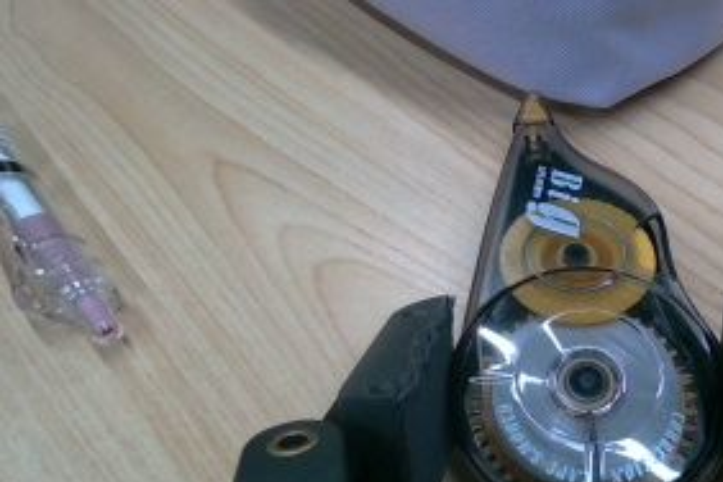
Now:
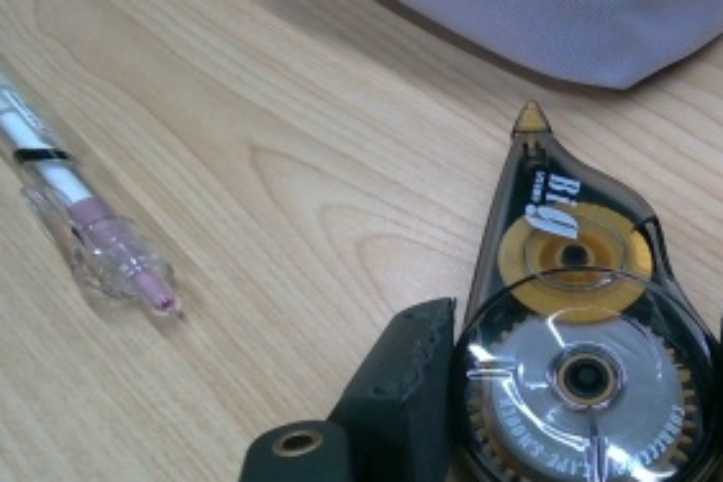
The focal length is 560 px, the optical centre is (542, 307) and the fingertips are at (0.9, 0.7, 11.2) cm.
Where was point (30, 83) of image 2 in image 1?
out of view
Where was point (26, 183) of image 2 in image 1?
out of view
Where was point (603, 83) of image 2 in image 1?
[583, 101]
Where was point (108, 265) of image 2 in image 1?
[49, 287]
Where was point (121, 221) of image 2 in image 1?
[69, 240]
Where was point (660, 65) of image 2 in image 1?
[646, 83]
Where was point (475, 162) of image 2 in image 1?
[445, 183]
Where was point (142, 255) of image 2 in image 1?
[86, 277]
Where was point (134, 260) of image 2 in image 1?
[78, 283]
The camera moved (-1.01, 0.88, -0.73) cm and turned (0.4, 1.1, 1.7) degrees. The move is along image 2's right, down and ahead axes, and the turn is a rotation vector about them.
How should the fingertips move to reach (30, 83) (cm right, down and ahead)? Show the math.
In image 1: out of view, so can't triangulate
Estimated depth ≈ 16.4 cm
Right of the camera = (x - centre x) × depth / focal length = (30 - 542) × 16.4 / 560 = -15.0 cm
Down from the camera = (y - centre y) × depth / focal length = (83 - 307) × 16.4 / 560 = -6.6 cm
From the fingertips = (right, down, depth) - fingertips = (-15.0, -6.6, 16.4) - (0.9, 0.7, 11.2) = (-15.9, -7.3, 5.2) cm
Would the fingertips close on that exact spot? no
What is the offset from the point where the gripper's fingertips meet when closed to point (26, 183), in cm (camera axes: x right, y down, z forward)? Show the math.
In image 1: out of view, so can't triangulate
Estimated depth ≈ 13.4 cm
Right of the camera ≈ -12.5 cm
Down from the camera ≈ -3.0 cm
From the fingertips = (right, down, depth) - fingertips = (-12.5, -3.0, 13.4) - (0.9, 0.7, 11.2) = (-13.4, -3.7, 2.2) cm
Would the fingertips close on that exact spot? no
